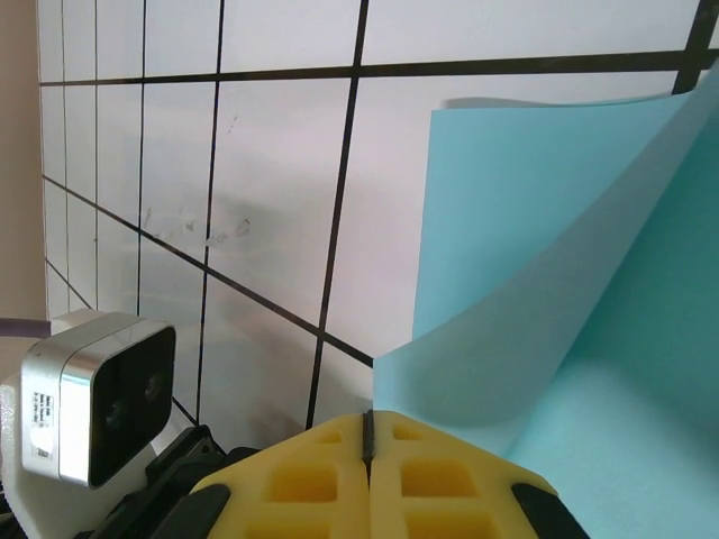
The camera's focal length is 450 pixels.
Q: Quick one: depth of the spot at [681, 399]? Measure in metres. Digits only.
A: 0.094
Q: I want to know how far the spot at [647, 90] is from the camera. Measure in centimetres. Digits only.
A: 9.7
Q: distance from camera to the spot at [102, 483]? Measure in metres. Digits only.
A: 0.139
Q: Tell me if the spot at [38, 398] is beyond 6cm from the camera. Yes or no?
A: yes
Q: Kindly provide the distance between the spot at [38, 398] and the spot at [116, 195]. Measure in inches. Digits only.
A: 9.8
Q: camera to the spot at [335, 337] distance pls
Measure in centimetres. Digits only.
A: 17.6
